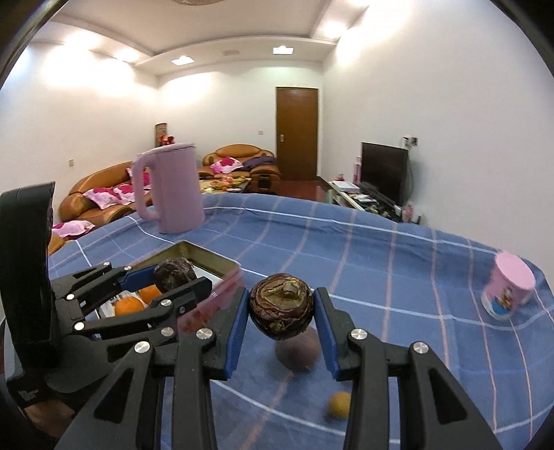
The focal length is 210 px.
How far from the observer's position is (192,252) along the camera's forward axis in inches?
13.95

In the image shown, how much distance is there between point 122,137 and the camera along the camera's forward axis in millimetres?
2558

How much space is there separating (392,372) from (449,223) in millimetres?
1422

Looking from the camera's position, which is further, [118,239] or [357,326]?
[118,239]

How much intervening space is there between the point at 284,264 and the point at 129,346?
0.997 feet

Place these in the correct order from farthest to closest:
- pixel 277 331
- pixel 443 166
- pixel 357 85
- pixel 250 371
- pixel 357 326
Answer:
1. pixel 357 85
2. pixel 443 166
3. pixel 357 326
4. pixel 250 371
5. pixel 277 331

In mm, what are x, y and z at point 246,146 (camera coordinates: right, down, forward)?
(-639, -1768, 3808)

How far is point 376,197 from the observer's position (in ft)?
5.670

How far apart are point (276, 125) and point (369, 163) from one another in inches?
109.89

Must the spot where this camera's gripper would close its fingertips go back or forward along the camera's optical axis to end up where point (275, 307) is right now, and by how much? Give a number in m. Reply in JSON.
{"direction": "back", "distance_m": 0.024}

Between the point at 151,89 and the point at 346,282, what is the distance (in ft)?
16.653

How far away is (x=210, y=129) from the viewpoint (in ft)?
12.503

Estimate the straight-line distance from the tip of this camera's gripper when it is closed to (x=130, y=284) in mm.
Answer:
122

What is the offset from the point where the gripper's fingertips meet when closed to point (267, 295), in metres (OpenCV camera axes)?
(-0.007, -0.006, -0.019)

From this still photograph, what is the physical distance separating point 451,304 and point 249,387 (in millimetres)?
317

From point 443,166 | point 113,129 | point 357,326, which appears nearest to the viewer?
point 357,326

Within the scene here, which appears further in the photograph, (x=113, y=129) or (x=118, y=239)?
(x=113, y=129)

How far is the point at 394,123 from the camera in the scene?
1522mm

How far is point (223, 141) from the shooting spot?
12.941 feet

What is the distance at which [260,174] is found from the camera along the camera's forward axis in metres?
3.299

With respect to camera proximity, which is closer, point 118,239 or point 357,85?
point 118,239

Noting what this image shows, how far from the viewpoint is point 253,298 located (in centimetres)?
11.2

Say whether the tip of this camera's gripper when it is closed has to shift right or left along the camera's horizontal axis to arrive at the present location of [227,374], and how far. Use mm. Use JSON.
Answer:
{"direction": "left", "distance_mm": 19}

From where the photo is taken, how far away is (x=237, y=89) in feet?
11.497

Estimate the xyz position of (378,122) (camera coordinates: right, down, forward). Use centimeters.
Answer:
(103.0, -120.3, 178.9)

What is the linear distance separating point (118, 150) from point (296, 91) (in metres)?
3.547

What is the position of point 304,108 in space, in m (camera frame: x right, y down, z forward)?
(0.518, -2.675, 3.798)
